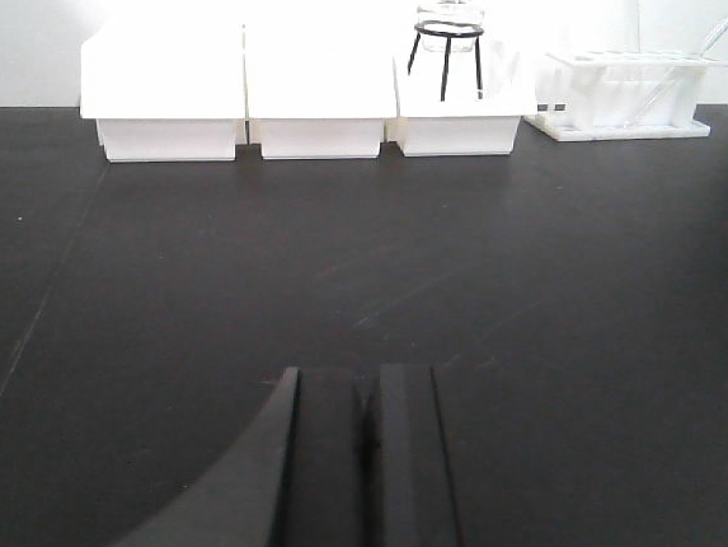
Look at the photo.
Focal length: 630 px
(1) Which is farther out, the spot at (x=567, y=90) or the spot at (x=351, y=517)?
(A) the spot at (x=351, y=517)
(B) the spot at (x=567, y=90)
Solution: (B) the spot at (x=567, y=90)
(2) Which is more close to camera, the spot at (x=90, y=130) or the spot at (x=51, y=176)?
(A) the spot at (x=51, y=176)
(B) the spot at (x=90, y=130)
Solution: (A) the spot at (x=51, y=176)
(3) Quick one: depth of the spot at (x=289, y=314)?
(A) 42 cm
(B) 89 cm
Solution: (A) 42 cm
